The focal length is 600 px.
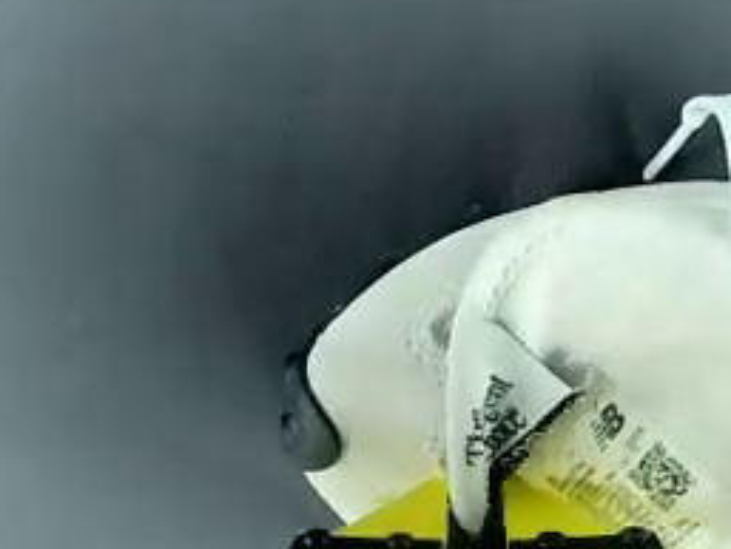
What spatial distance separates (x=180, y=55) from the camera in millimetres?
160

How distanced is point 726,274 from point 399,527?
0.230 feet

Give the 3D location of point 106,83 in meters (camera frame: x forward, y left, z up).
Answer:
(0.168, 0.082, 0.056)

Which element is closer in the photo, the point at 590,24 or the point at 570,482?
the point at 570,482

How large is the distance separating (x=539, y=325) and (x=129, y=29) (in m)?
0.146

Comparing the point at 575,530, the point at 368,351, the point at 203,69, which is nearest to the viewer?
the point at 575,530

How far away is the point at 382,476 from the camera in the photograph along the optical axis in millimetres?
108

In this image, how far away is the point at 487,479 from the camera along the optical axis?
0.099 m

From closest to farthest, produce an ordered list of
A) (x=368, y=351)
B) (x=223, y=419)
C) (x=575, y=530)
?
(x=575, y=530) < (x=368, y=351) < (x=223, y=419)

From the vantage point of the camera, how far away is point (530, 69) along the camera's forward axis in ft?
0.454

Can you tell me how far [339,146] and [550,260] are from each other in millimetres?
74

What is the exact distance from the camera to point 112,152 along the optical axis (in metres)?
0.172

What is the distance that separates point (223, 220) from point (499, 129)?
0.262 ft

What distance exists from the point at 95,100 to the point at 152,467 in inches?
4.84

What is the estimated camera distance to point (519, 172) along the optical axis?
0.145 metres

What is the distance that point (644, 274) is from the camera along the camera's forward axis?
0.092 meters

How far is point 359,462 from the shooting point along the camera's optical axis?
11.0 centimetres

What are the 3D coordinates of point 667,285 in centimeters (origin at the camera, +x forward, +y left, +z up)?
(9.1, -5.0, -0.2)

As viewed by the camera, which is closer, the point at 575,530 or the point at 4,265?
the point at 575,530

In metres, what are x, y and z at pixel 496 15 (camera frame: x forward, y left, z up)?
(0.137, -0.031, 0.064)

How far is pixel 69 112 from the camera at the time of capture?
173 mm
